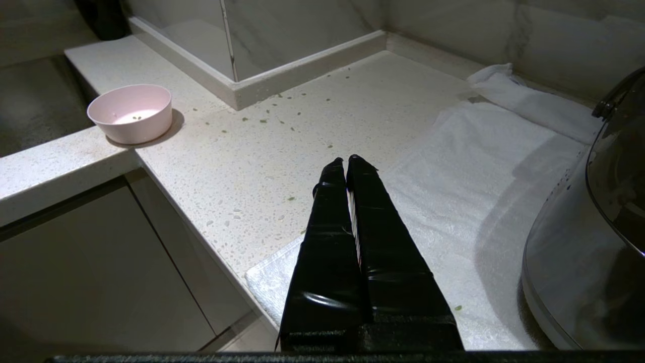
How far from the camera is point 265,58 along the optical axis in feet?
1.91

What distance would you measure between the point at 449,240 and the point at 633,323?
18.9 cm

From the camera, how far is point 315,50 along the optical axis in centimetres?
65.5

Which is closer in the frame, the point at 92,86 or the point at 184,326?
the point at 92,86

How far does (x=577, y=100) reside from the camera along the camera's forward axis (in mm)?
543

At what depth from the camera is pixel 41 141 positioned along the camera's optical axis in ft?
2.74

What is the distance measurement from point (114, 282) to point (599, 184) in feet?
2.46

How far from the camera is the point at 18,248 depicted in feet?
1.57

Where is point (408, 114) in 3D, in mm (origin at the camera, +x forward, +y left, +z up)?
(571, -157, 121)

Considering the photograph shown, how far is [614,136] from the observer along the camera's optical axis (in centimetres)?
21.1

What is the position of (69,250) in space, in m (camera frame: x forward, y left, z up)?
(0.535, 0.416, -0.112)

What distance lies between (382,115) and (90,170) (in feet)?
1.54

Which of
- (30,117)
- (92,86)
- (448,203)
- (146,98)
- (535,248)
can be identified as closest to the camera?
(535,248)

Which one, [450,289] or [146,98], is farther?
[146,98]

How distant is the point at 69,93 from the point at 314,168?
0.75 m

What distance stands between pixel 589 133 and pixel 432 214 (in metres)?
0.30

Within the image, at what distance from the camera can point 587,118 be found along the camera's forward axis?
492 mm

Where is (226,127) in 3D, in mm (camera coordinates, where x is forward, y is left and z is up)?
(543, 158, 94)

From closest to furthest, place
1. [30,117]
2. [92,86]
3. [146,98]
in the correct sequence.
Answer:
[146,98] → [92,86] → [30,117]

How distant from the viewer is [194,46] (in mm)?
622

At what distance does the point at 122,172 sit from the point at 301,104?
319 millimetres

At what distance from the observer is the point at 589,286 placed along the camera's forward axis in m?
0.20

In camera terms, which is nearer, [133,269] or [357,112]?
[357,112]
